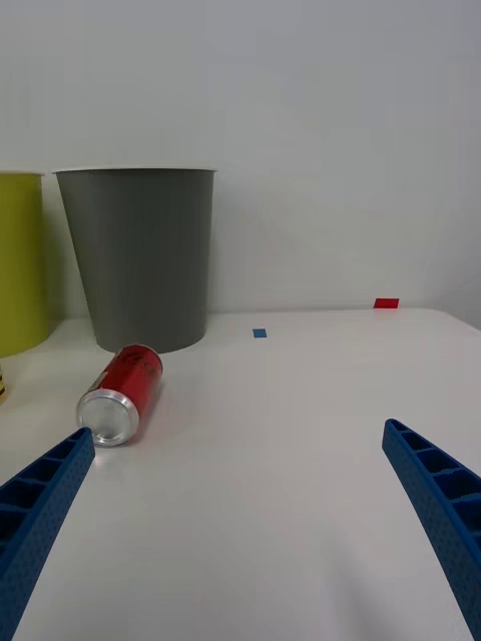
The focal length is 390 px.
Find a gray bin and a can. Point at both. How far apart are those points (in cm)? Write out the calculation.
Gray bin: pixel (142, 256), depth ~ 46.5 cm
Can: pixel (115, 404), depth ~ 31.3 cm
Gap across the image ~ 14.3 cm
Depth gap = 46.5 - 31.3 = 15.2 cm
Total distance = sqrt(gap across the image**2 + depth gap**2) = sqrt(14.3**2 + 15.2**2) = 20.9 cm
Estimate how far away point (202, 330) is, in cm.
56.8
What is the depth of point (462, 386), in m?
0.43
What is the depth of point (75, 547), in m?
0.24
